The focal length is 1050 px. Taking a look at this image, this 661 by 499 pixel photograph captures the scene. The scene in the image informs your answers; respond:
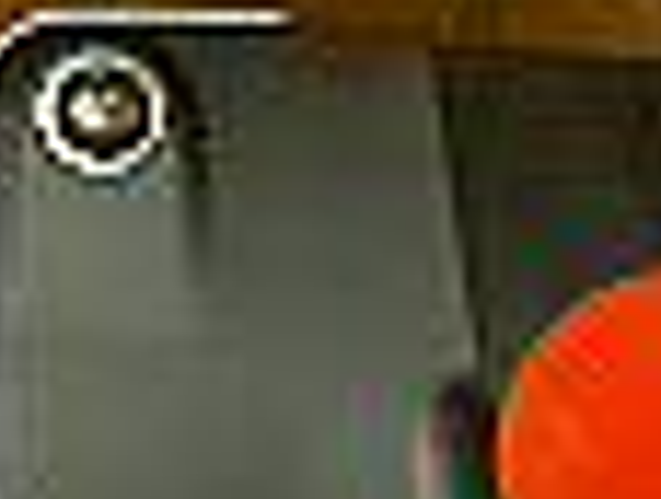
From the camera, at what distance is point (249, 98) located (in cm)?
49.9

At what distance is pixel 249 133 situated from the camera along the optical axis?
49.6 cm

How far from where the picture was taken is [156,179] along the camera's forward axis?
477mm

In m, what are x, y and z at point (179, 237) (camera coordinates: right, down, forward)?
(-0.067, -0.006, 0.476)

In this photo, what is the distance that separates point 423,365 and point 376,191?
0.284ft

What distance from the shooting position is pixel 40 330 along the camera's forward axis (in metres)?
0.452

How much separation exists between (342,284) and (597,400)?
357 mm

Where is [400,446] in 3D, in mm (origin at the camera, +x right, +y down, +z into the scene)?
(32, 90, 486)

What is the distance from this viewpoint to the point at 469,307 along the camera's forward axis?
1.688ft

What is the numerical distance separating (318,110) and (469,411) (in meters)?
0.161

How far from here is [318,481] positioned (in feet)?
1.552

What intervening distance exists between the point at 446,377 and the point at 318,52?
0.556 feet

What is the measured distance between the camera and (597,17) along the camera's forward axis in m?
0.926

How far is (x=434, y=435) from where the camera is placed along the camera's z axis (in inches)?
19.37

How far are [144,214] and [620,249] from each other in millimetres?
255

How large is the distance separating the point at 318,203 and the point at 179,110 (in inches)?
3.07

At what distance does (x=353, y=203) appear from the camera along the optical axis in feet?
1.660

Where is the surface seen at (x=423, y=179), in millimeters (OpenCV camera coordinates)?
(46, -35, 520)
